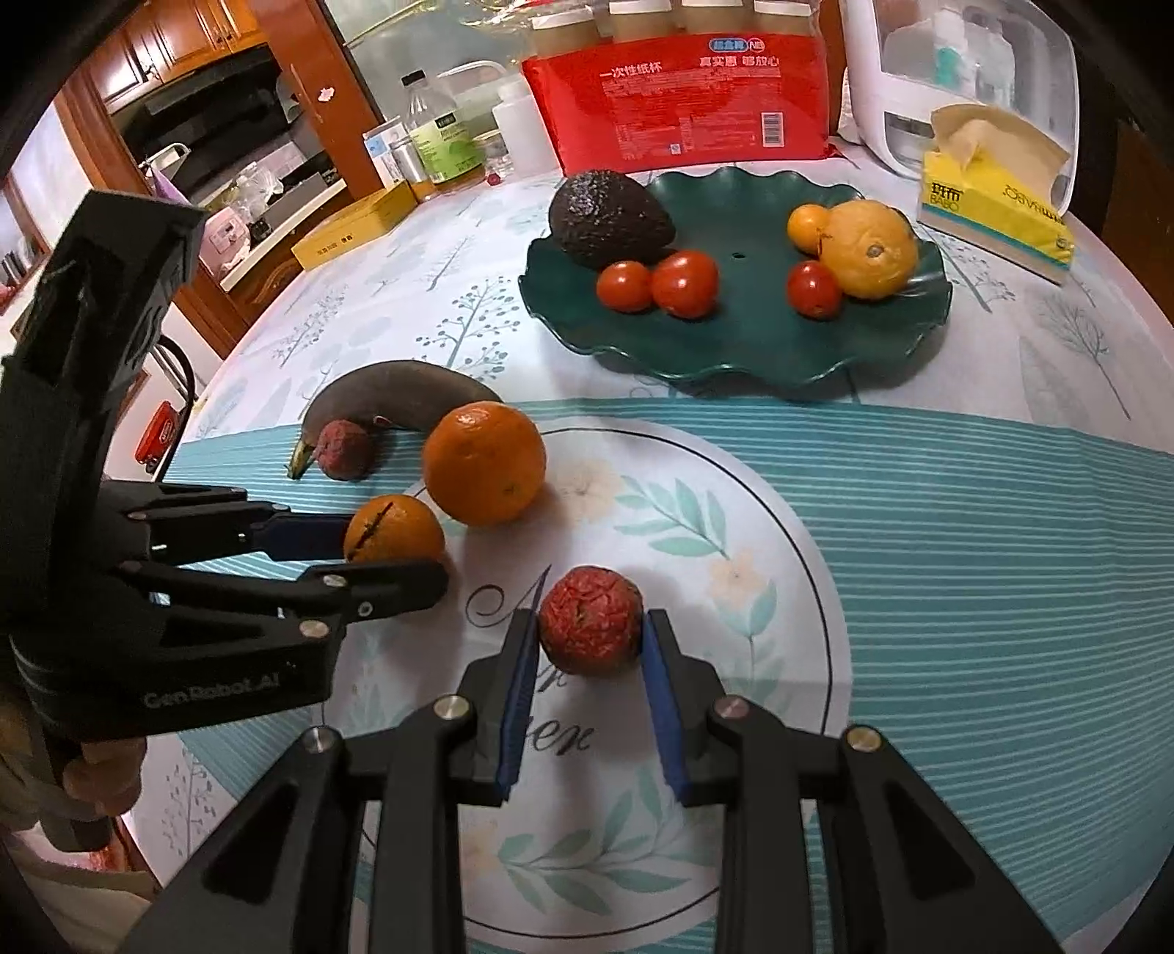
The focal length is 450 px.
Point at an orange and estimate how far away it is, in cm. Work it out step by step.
Pixel: (486, 452)
Opposite edges: (483, 401), (483, 525)
Size in pixels = 525 - 401 = 124 px
Real size ≈ 4.2 cm
Distance = focal length × real size / size in pixels = 450 × 4.2 / 124 = 15.2 cm
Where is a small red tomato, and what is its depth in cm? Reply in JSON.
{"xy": [687, 276], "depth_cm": 17.9}
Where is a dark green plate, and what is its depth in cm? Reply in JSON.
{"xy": [731, 213], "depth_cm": 24.8}
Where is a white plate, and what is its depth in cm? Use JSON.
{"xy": [593, 859], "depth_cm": 10.2}
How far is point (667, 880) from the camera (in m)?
0.094
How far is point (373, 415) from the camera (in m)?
0.201
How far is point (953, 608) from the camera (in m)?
0.109
